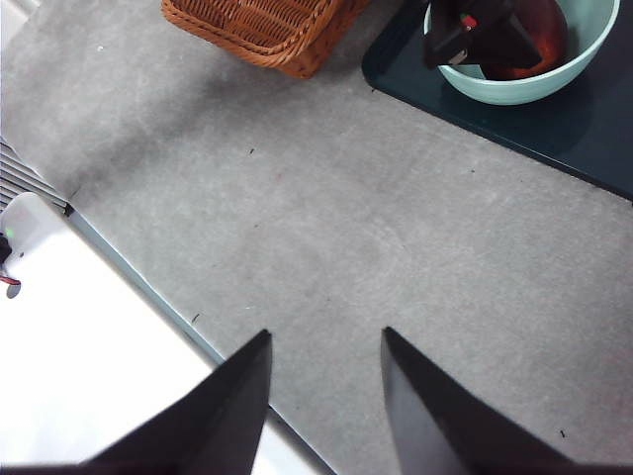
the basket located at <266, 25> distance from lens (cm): 45.2
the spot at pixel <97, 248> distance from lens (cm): 44.4
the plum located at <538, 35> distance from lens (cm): 29.2
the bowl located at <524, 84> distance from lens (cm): 28.3
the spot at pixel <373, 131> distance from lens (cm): 37.5
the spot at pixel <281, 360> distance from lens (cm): 33.3
